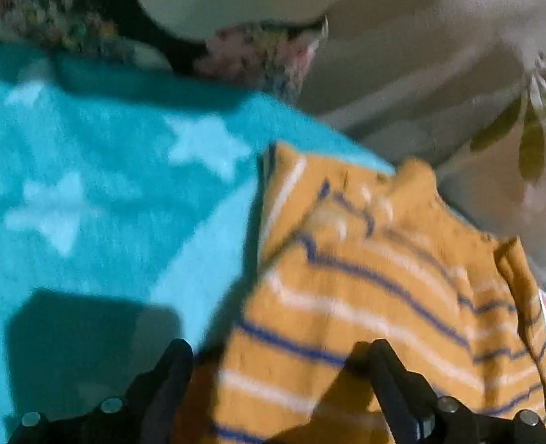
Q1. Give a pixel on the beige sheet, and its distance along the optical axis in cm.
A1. (455, 47), 18.8 centimeters

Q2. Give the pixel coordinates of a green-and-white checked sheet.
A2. I'd need a view that shows the green-and-white checked sheet, and this one doesn't.

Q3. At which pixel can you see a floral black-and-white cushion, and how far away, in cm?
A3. (146, 23), 13.9 centimeters

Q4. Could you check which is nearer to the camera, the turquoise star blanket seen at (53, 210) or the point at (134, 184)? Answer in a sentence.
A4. From the camera's viewpoint, the closer of the turquoise star blanket seen at (53, 210) and the point at (134, 184) is the turquoise star blanket seen at (53, 210).

